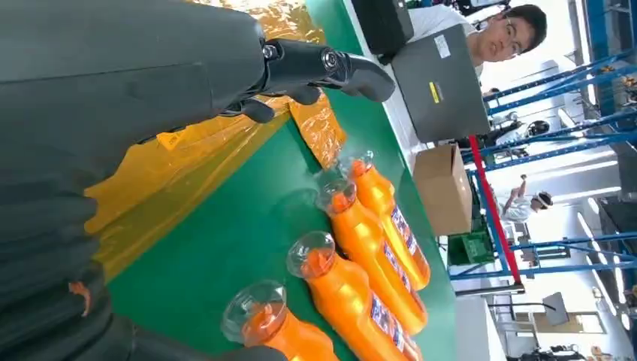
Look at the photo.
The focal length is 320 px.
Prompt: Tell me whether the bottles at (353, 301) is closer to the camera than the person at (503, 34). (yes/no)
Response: yes

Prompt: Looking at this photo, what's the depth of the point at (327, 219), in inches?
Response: 18.4 in

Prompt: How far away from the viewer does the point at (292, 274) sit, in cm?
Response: 35.3 cm

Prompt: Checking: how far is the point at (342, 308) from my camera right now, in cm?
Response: 35.5 cm

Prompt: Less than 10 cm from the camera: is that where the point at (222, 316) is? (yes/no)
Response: no

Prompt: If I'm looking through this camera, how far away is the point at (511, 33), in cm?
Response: 118.4 cm

